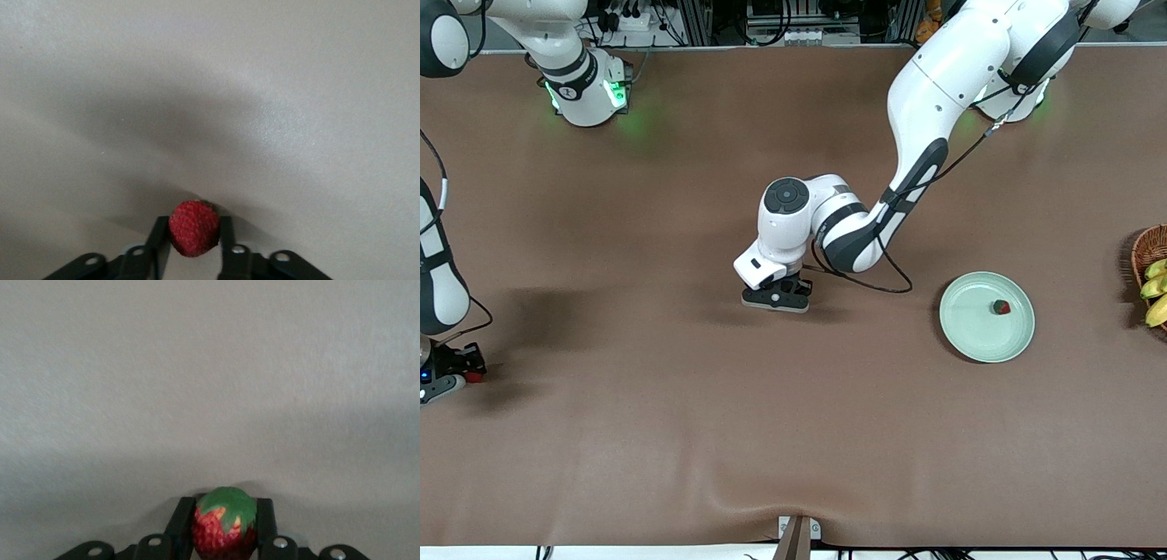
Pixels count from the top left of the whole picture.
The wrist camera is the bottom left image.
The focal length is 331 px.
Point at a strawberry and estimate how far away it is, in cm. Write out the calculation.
Location: (223, 537)
Opposite edges: (191, 526), (256, 526)
Apparent size = 256 − 191 = 65 px
Actual size ≈ 2.6 cm
Depth = focal length × actual size ÷ apparent size = 331 × 2.6 ÷ 65 = 13.2 cm
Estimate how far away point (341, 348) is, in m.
0.168
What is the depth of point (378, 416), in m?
0.167
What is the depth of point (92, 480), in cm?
15.7
